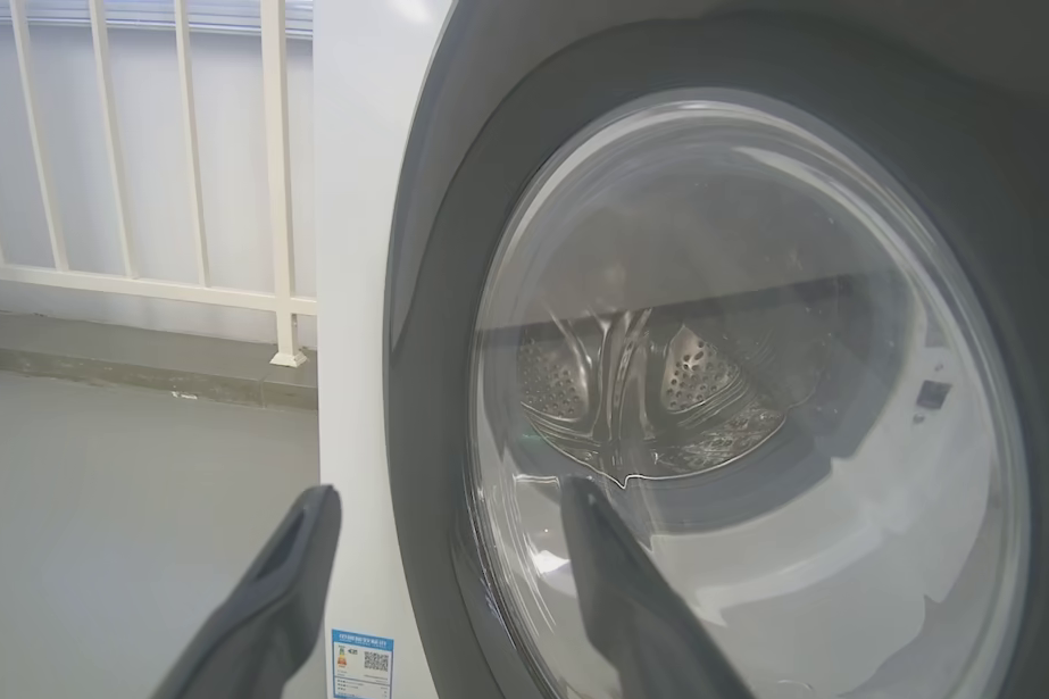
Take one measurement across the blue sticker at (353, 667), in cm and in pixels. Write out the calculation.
Real size ≈ 6.3 cm
Endpoints: (332, 666), (392, 670)
Size in the image = √((392 - 332)² + (670 - 666)²) = 60 px
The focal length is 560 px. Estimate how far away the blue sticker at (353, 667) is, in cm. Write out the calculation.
Depth = focal length × real size / size in the image = 560 × 6.3 / 60 = 58.8 cm
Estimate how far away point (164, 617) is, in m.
0.710
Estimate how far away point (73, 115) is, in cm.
110.1
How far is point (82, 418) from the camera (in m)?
1.150
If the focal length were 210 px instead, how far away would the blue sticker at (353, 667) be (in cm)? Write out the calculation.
Depth = focal length × real size / size in the image = 210 × 6.3 / 60 = 22.1 cm
